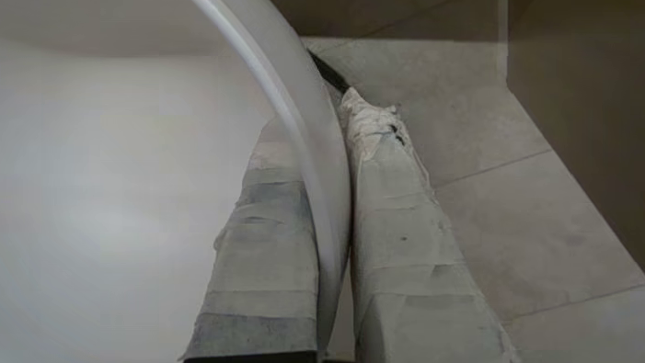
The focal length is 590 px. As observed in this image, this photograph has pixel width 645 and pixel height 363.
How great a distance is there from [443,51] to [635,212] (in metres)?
0.703

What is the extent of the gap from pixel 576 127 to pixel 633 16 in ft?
0.634

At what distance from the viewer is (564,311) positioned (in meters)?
1.301

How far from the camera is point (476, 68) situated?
3.732ft

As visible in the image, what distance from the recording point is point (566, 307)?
1297mm

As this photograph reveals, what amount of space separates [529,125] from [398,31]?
1.016 ft

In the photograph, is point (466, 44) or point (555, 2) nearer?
point (555, 2)

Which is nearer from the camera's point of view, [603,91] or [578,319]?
[603,91]

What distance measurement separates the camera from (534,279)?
128.3cm

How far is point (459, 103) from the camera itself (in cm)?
116.7

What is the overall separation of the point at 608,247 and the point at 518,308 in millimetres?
222

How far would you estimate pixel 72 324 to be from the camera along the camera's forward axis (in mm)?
153

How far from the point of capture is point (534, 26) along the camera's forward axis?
846 mm

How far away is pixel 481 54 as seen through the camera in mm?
1127

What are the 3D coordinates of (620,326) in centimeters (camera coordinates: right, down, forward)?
(62.1, 30.3, 129.9)

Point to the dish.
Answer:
[38, 170]

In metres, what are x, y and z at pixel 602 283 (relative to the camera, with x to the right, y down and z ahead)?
(0.571, 0.208, 1.267)
